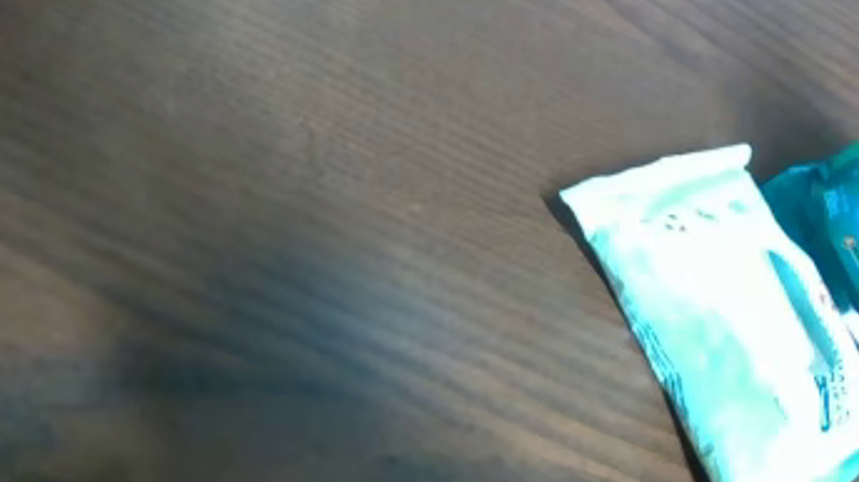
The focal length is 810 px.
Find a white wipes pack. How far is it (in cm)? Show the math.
Pixel: (720, 290)
Endpoints: (657, 375), (825, 291)
Apparent span = √((825 - 657)² + (375 - 291)²) = 188 px
True span ≈ 5.6 cm
Depth = focal length · true span / apparent span = 810 · 5.6 / 188 = 24.1 cm
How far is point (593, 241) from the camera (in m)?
0.257
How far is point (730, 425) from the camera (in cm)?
23.2
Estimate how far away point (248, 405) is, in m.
0.206
